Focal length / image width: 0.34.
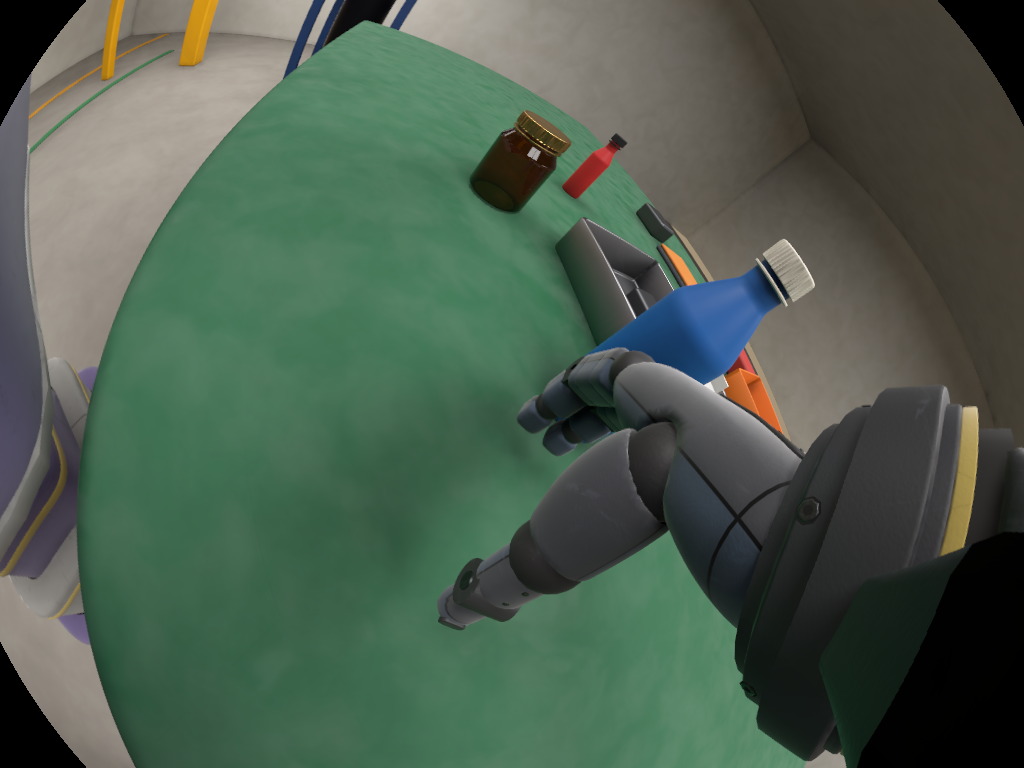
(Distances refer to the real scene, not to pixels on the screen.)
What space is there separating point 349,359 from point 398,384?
3.0 cm

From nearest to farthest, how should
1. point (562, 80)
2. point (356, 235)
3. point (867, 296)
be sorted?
point (356, 235) → point (562, 80) → point (867, 296)

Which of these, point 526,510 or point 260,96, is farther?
point 260,96

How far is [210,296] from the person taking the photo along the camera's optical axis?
0.13m

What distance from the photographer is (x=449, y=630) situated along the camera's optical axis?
13.1cm

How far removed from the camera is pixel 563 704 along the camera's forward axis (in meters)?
0.13

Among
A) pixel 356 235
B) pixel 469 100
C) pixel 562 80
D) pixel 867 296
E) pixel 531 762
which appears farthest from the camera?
pixel 867 296

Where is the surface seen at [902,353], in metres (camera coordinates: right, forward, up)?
(6.759, 3.167, 0.528)

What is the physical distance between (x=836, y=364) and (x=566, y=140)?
709.2cm

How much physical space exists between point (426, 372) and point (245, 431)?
0.341ft

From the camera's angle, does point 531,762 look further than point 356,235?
No

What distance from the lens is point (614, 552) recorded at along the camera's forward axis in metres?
0.07

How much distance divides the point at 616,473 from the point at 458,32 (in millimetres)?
4960

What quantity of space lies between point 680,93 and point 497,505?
6.36 metres

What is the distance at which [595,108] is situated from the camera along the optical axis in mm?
3892

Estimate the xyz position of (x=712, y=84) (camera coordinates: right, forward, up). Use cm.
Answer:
(322.9, 338.2, 482.3)

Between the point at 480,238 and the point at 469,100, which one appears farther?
the point at 469,100

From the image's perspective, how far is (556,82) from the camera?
11.299ft

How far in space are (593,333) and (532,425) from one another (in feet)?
0.55

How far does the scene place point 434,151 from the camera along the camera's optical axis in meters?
0.33

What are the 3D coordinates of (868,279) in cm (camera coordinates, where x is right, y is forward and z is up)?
(650.1, 366.1, 190.6)

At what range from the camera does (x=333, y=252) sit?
0.625 feet

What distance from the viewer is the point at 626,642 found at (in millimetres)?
178
